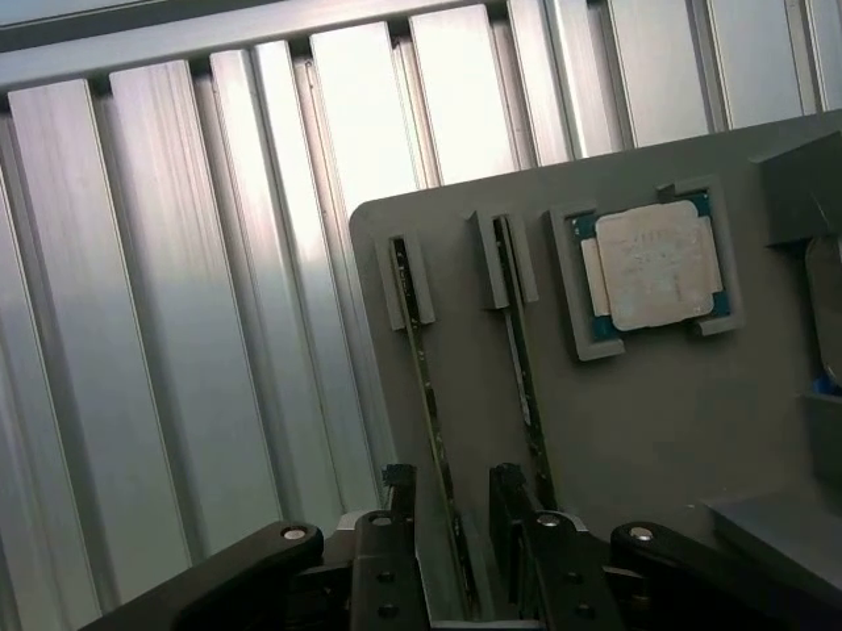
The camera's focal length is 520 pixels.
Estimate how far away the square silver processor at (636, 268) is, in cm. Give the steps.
Physical size ≈ 4.8 cm
Endpoints: (588, 278), (715, 253)
Size in pixels = √((715 - 588)² + (278 - 253)²) = 129 px
Distance = focal length · physical size / size in pixels = 520 · 4.8 / 129 = 19.3 cm
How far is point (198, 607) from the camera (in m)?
0.077
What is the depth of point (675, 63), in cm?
20.8
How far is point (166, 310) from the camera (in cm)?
20.6
